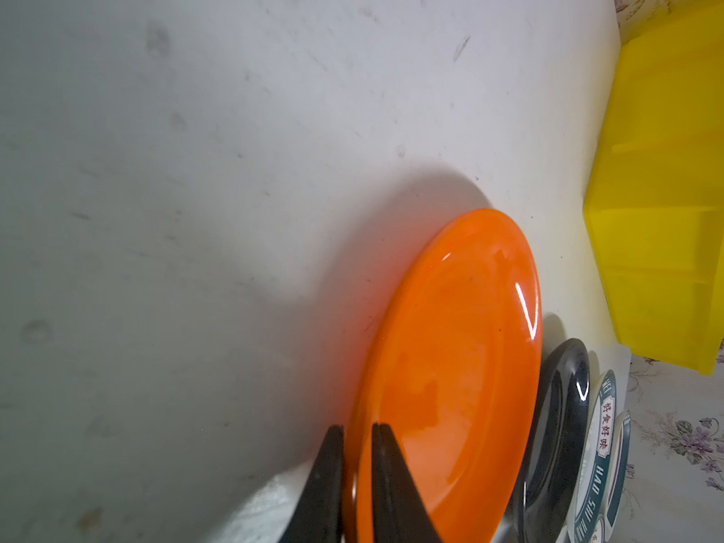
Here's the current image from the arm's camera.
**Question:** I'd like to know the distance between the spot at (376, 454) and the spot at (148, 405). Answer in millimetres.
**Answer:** 55 millimetres

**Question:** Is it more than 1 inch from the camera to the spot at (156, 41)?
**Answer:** Yep

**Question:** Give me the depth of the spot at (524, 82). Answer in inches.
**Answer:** 7 inches

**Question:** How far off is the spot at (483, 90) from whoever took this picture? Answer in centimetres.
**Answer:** 15 centimetres

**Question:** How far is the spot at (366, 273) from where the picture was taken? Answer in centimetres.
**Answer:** 11 centimetres

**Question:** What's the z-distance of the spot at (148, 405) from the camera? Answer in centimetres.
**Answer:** 7 centimetres

